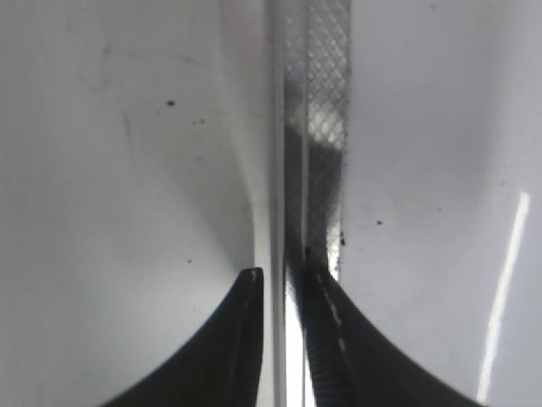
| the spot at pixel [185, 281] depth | 12.6 cm |
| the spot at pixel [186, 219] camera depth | 11.9 cm |
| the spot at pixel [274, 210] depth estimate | 11.8 cm |
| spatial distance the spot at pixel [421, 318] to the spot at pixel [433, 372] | 2.5 cm |
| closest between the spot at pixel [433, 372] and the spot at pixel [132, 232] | The spot at pixel [132, 232] |
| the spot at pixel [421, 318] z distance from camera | 13.4 cm |
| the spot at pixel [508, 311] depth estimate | 13.7 cm |
